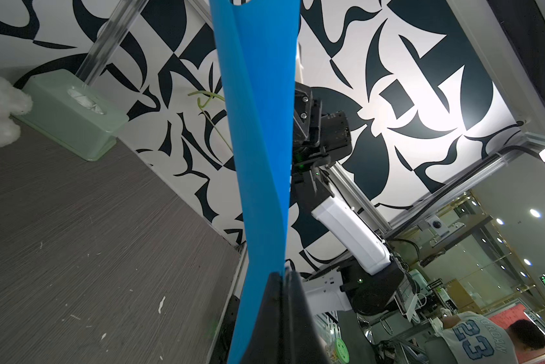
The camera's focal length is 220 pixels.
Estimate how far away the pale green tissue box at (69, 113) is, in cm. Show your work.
Physical size ≈ 15.4 cm
Edge pixels: (54, 140), (87, 85)
Apparent size = √((87 - 54)² + (140 - 85)²) = 64 px
Depth = focal length × physical size / apparent size = 220 × 15.4 / 64 = 52.9 cm
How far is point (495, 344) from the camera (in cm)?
164.0
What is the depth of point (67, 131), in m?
0.527
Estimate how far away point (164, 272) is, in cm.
54.4
